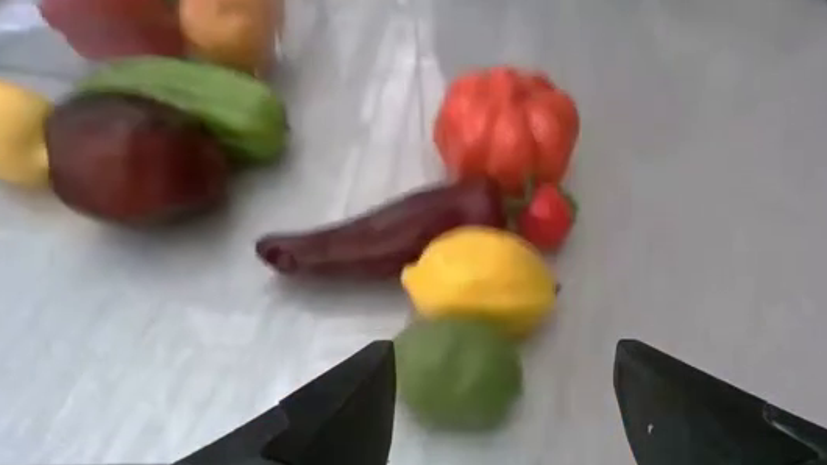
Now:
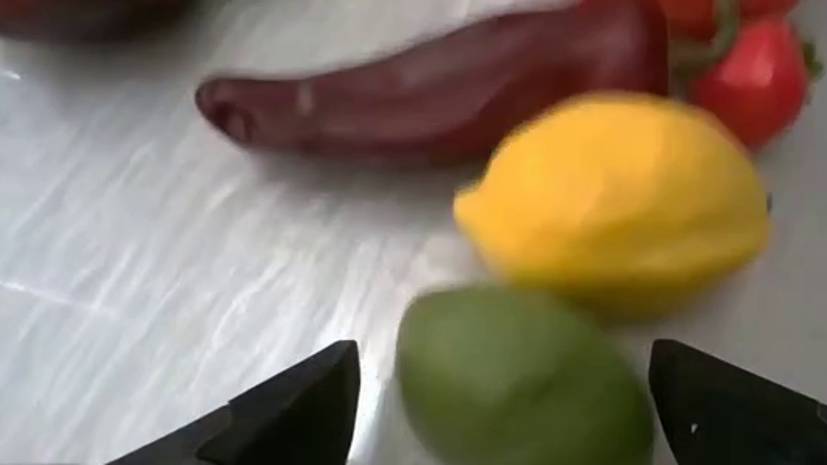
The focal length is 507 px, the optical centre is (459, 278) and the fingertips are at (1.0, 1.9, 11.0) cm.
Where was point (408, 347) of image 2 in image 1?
[400, 354]
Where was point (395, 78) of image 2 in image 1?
[371, 227]
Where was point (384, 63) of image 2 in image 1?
[365, 219]
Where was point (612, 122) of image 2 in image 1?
[476, 238]
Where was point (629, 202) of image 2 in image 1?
[488, 273]
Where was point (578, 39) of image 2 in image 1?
[458, 200]
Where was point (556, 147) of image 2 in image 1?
[452, 249]
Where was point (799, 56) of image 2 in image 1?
[565, 202]
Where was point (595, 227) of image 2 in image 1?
[473, 286]
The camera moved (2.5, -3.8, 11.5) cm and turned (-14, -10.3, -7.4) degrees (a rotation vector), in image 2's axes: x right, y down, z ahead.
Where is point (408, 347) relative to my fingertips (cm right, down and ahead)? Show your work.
Same point in image 1: (400, 354)
Lens distortion: small
Corrected for the turn = (400, 354) rotated by (14, 10.3, 7.4) degrees = (491, 227)
Shift in y = 227 − 347 = -120 px
Pixels from centre = 227 − 278 = -51 px
Depth = (focal length × move down − pixels from centre × move ahead) ÷ shift = (507 × (-3.8) − (-51) × 11.5) ÷ (-120) = (-1926.6 − (-586.5)) ÷ (-120) = -1340.1 ÷ (-120) = 11.2 cm
Right of the camera = (x − centre x) × depth ÷ focal length = (408 − 459) × 11.2 ÷ 507 = -1.1 cm
Down from the camera = (y − centre y) × depth ÷ focal length = (347 − 278) × 11.2 ÷ 507 = 1.5 cm
From the fingertips = (right, down, depth) − fingertips = (-1.1, 1.5, 11.2) − (1.0, 1.9, 11.0) = (-2.1, -0.4, 0.2) cm
Between the fingers? maybe
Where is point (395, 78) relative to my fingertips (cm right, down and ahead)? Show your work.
Same point in image 1: (371, 227)
Lens distortion: small
Corrected for the turn = (371, 227) rotated by (14, 10.3, 7.4) degrees = (477, 92)
Shift in x = 477 − 395 = 82 px
Pixels from centre = 477 − 459 = 18 px
Depth = (focal length × move right − pixels from centre × move ahead) ÷ shift = (507 × 2.5 − 18 × 11.5) ÷ 82 = (1267.5 − 207) ÷ 82 = 1060.5 ÷ 82 = 12.9 cm
Right of the camera = (x − centre x) × depth ÷ focal length = (395 − 459) × 12.9 ÷ 507 = -1.6 cm
Down from the camera = (y − centre y) × depth ÷ focal length = (78 − 278) × 12.9 ÷ 507 = -5.1 cm
From the fingertips = (right, down, depth) − fingertips = (-1.6, -5.1, 12.9) − (1.0, 1.9, 11.0) = (-2.6, -7.0, 1.9) cm
Between the fingers? no
